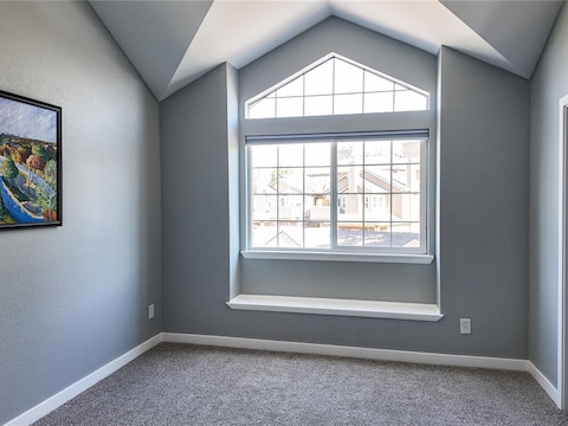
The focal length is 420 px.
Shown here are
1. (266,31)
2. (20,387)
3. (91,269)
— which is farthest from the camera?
(266,31)

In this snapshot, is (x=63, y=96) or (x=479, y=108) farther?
(x=479, y=108)

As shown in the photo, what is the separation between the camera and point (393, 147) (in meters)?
3.67

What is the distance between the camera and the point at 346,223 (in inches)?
150

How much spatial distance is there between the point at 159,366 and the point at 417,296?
2.19 metres

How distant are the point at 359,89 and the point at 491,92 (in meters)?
1.07

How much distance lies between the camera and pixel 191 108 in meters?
3.73

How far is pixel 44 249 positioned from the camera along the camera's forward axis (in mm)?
2540

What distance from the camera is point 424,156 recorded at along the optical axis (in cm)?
361

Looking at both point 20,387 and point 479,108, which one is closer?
point 20,387

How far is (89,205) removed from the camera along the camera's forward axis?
2.93m

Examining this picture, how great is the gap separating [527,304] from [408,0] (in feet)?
7.81

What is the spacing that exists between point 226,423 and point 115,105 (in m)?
2.36

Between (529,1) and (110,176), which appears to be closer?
(529,1)

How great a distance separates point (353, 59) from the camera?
12.1 ft

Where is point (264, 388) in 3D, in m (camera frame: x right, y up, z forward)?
(-0.13, -1.20, 2.88)

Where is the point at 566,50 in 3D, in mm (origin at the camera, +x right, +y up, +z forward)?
(1683, 971, 2514)

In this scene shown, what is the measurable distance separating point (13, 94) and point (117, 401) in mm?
1959

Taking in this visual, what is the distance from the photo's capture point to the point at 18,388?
7.74ft

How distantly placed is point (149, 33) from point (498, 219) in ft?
9.71

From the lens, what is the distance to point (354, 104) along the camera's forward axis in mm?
3740

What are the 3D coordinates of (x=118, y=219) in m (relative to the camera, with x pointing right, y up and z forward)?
(-1.27, -0.05, 3.23)

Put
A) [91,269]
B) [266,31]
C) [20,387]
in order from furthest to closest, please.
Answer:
1. [266,31]
2. [91,269]
3. [20,387]
